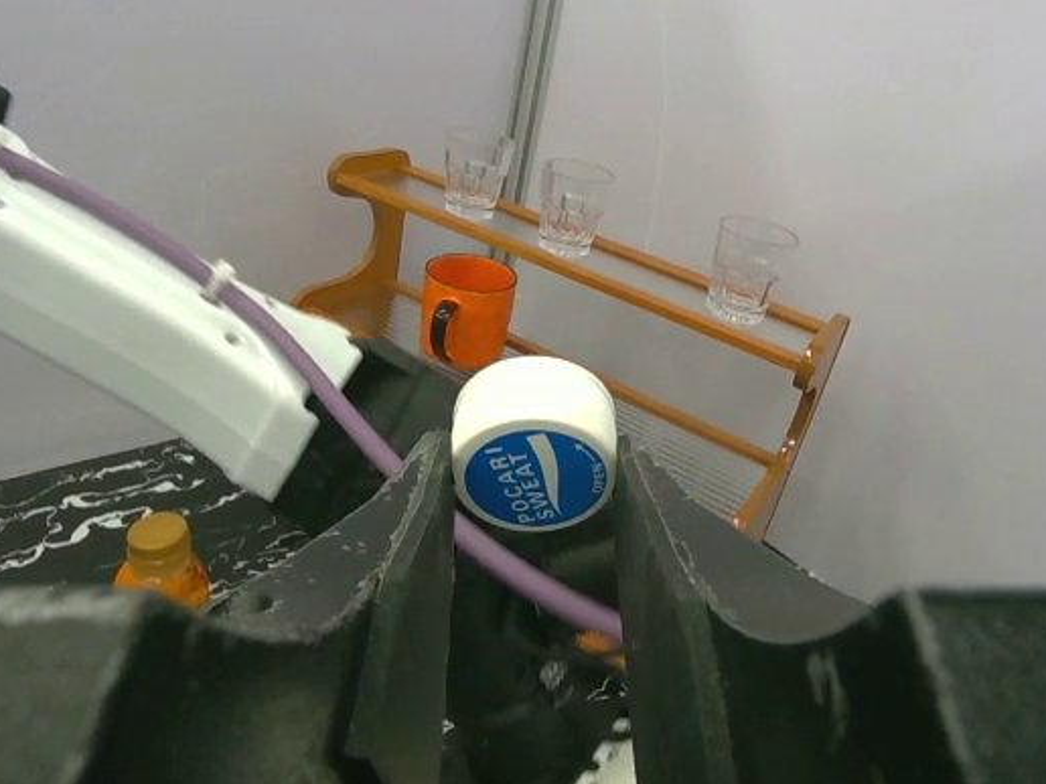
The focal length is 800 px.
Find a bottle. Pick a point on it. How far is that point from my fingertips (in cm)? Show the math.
Where the fingertips would meet: at (537, 450), depth: about 14.9 cm
Bottle: at (163, 566), depth: about 54.2 cm
Ahead = object depth - fingertip depth = 54.2 - 14.9 = 39.3 cm
Right of the fingertips: about -26.2 cm
Down from the fingertips: about 13.2 cm
Total distance = sqrt(ahead^2 + right^2 + down^2) = sqrt(39.3^2 + (-26.2)^2 + 13.2^2) = 49.0 cm
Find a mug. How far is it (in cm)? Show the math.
Pixel: (469, 288)
Opposite edges: (423, 305), (509, 316)
Span in pixels = sqrt((509 - 423)^2 + (316 - 305)^2) = 87 px
Actual span: about 8.1 cm
Distance from the camera = focal length * actual span / span in pixels = 800 * 8.1 / 87 = 74.5 cm
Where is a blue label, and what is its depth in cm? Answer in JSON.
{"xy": [532, 479], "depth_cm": 13.0}
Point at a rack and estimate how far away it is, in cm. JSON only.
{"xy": [369, 298], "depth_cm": 87.8}
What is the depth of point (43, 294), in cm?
27.5
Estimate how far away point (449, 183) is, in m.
0.745
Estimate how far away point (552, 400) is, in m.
0.128
